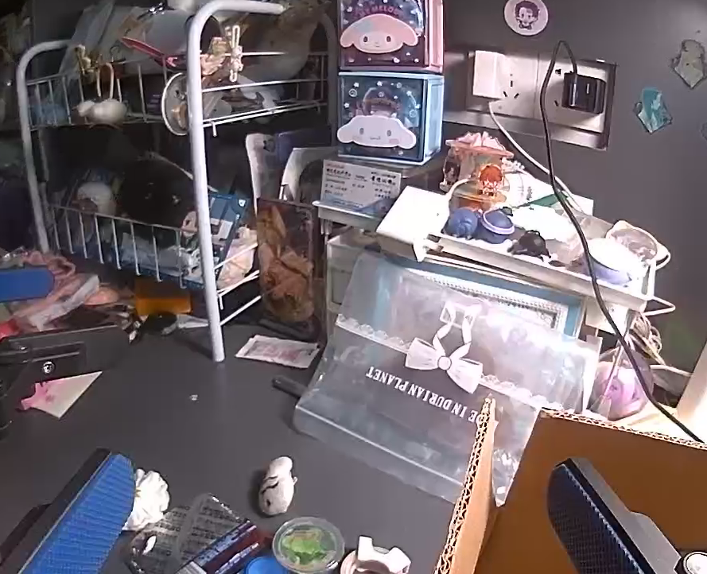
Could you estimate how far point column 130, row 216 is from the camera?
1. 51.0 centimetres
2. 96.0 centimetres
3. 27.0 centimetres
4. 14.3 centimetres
1
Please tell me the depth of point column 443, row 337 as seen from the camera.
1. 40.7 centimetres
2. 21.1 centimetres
1
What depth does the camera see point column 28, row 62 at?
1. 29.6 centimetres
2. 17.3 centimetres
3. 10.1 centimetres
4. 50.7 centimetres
4
